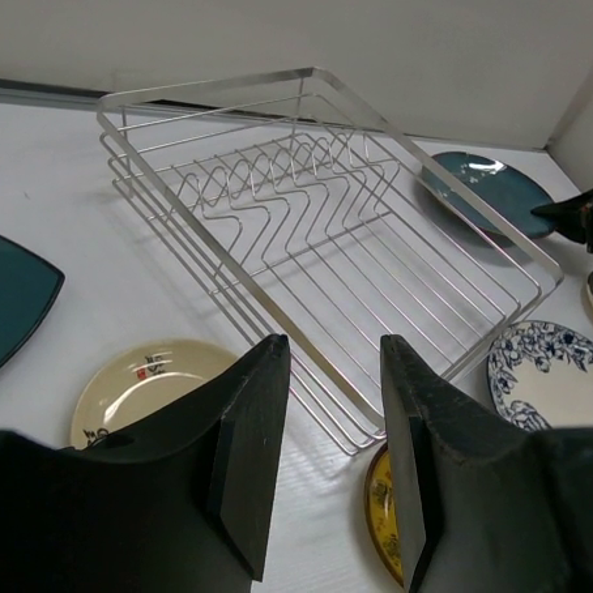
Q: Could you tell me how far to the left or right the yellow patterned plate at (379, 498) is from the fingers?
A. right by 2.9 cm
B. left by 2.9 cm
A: A
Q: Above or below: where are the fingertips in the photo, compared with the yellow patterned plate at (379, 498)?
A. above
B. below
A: A
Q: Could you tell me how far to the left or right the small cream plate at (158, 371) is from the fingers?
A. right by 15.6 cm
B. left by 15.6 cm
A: B
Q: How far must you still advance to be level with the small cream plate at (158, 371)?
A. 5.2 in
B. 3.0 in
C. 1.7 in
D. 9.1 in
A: A
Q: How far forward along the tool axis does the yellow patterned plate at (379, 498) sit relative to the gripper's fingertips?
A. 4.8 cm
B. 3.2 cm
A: A
